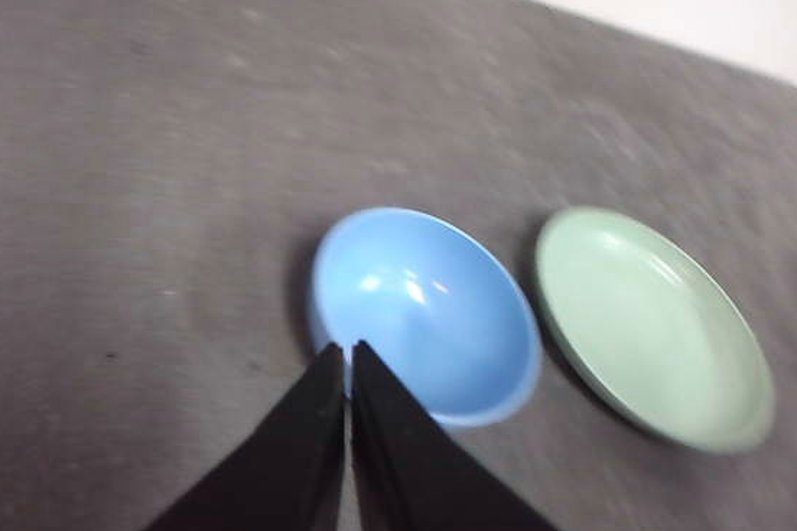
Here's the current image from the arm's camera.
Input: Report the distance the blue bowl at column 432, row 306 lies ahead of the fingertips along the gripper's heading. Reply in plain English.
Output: 25.8 centimetres.
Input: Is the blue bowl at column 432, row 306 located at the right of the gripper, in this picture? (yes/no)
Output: Yes.
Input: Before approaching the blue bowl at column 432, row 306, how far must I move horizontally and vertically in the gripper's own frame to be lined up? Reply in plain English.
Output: Go 5.1 centimetres right and 13.3 centimetres down.
